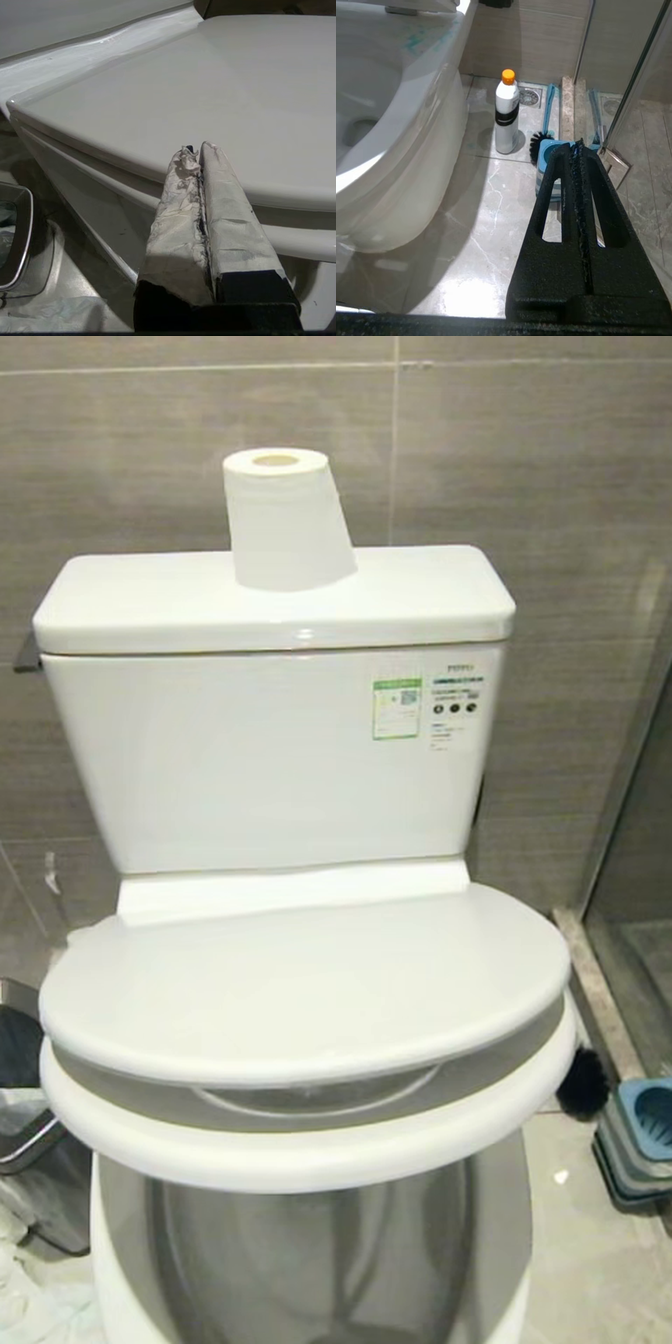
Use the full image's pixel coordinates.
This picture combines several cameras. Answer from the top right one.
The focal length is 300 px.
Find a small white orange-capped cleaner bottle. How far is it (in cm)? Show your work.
Location: (507, 114)
Edges: (495, 110), (518, 112)
Size in the image = √((518 - 495)² + (112 - 110)²) = 23 px
Actual size ≈ 6.4 cm
Depth = focal length · actual size / size in the image = 300 · 6.4 / 23 = 83.5 cm
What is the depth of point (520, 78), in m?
1.07
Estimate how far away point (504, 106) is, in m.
0.78
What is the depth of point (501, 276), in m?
0.71
